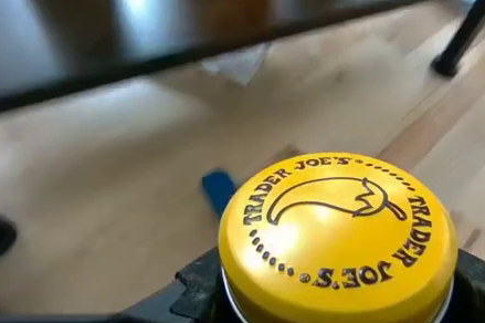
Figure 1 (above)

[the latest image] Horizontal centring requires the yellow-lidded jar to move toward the left.
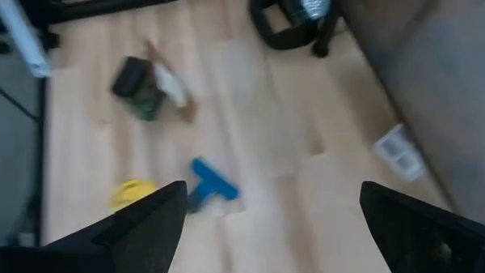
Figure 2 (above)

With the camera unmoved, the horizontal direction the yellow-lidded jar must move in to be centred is right.
